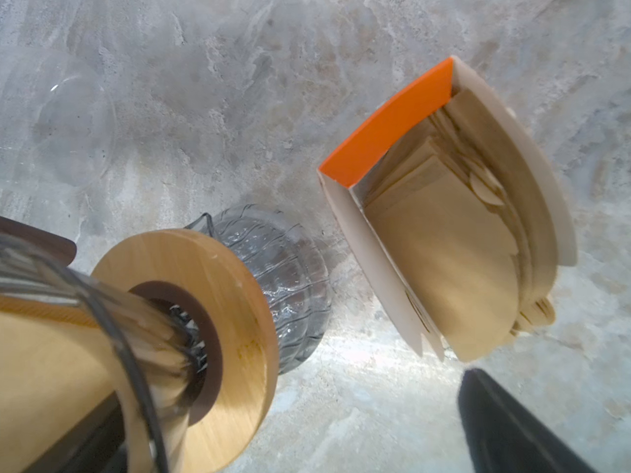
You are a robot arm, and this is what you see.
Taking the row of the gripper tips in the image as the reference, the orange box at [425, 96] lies above it.
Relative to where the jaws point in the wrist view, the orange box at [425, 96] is 6.7 cm up.
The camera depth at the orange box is 10.8 cm.
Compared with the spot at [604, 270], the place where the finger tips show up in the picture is lower.
